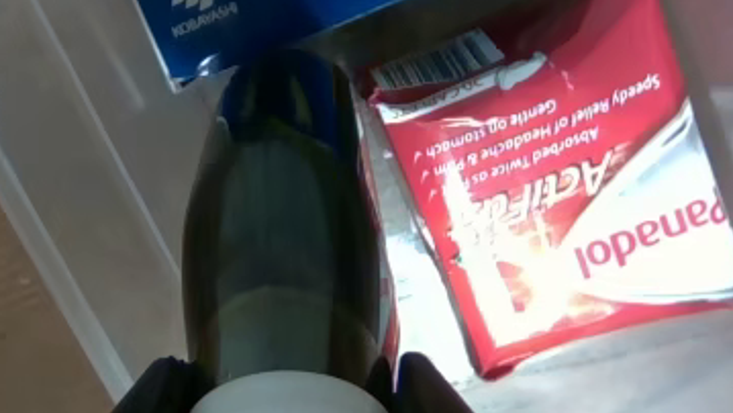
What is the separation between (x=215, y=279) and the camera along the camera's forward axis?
0.093 m

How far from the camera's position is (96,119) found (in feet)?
0.628

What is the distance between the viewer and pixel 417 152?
0.154 metres

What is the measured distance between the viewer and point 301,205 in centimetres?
10.1

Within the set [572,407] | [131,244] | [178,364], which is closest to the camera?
[178,364]

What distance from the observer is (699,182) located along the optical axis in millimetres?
162

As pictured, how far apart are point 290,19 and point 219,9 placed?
17 millimetres

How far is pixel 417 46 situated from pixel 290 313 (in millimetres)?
117

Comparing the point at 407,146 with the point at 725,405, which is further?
the point at 725,405

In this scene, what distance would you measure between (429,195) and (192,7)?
0.071 metres

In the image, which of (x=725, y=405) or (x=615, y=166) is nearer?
(x=615, y=166)

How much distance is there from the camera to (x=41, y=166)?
0.642ft

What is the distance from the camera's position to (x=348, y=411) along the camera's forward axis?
0.256 feet

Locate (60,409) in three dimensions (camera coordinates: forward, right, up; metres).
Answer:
(0.223, -0.107, -0.071)

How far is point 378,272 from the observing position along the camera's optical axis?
105 mm

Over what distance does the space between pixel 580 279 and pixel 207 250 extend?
0.102 m

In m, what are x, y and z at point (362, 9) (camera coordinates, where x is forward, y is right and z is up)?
(0.152, -0.001, 0.046)

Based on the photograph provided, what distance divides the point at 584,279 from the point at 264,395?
11.0 centimetres

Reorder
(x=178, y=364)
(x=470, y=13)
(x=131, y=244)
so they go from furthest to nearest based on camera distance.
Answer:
(x=131, y=244) → (x=470, y=13) → (x=178, y=364)

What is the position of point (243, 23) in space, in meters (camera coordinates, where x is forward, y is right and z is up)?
(0.151, -0.029, 0.043)

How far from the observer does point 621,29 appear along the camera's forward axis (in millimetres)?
151

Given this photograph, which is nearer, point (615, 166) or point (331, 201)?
point (331, 201)
